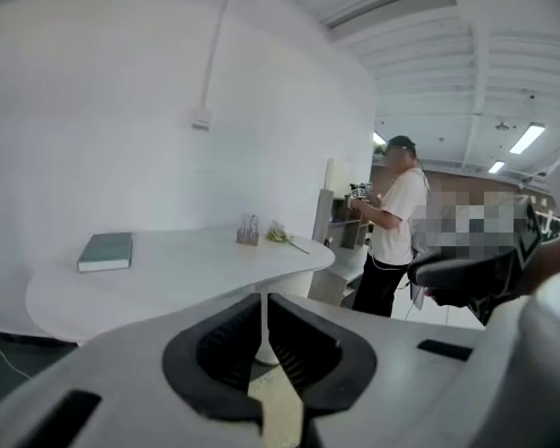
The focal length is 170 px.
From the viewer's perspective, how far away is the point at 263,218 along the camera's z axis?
1129mm

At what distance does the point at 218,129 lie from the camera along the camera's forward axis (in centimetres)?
77.8

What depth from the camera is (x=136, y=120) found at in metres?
0.527

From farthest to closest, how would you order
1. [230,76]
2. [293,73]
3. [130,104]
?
[293,73], [230,76], [130,104]

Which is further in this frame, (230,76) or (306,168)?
(306,168)

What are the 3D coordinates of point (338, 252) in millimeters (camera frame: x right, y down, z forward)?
(653, 320, 1879)

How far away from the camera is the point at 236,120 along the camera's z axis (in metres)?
0.823

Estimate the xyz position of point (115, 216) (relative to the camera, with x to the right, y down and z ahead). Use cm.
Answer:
(-74.6, -2.5, 57.8)

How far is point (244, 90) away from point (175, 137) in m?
0.482

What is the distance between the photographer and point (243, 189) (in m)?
0.975

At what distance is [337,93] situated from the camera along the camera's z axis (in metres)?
1.298

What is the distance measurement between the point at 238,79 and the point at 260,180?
61.2 centimetres

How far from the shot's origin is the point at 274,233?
3.037 ft

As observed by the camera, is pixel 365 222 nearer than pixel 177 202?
No

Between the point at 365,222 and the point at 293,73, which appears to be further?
the point at 365,222

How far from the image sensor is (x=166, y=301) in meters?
0.413

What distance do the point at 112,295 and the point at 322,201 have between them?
1465 mm

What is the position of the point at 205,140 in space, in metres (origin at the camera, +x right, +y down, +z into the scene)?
(-0.370, -0.423, 0.754)

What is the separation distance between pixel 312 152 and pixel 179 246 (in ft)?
3.696

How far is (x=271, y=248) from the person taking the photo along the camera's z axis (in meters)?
0.899

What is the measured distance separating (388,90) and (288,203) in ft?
8.274

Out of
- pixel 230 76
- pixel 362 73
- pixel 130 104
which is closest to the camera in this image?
pixel 130 104

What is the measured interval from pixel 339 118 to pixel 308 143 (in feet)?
1.710
